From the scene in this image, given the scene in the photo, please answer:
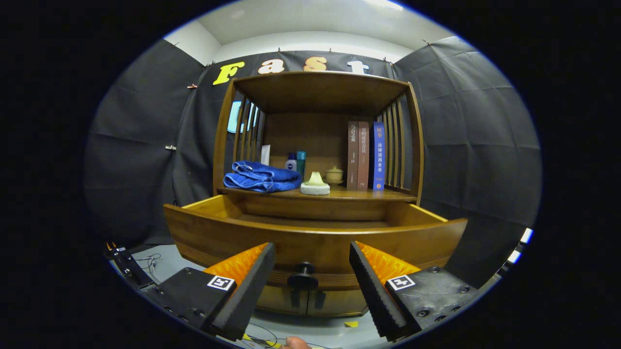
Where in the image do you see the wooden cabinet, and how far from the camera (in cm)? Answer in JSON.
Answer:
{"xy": [318, 92], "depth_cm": 46.9}

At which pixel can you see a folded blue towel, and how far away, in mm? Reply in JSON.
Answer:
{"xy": [262, 177], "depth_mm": 402}

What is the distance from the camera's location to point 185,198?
1011 mm

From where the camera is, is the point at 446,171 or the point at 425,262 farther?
the point at 446,171

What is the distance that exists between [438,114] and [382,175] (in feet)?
2.42

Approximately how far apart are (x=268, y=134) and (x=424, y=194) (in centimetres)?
99.2

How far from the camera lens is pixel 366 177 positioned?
0.54m

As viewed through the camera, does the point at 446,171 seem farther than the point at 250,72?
No

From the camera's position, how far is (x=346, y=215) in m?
0.49

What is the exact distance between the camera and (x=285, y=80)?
386mm

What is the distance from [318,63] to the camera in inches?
40.86

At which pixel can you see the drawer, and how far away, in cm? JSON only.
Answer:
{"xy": [315, 237], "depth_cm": 17.3}

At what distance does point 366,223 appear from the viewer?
1.498 feet

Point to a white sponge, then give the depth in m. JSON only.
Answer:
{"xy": [315, 189], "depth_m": 0.375}

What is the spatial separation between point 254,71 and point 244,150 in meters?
1.15

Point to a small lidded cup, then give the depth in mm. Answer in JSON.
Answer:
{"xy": [334, 174], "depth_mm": 613}

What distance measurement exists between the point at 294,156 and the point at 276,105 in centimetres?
27.0

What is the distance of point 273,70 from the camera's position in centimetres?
103.7

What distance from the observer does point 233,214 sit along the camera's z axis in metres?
0.42

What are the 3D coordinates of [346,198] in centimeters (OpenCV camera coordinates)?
(7.3, 4.5, 35.9)

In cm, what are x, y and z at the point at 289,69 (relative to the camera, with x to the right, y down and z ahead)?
(-21.2, -112.0, 104.0)
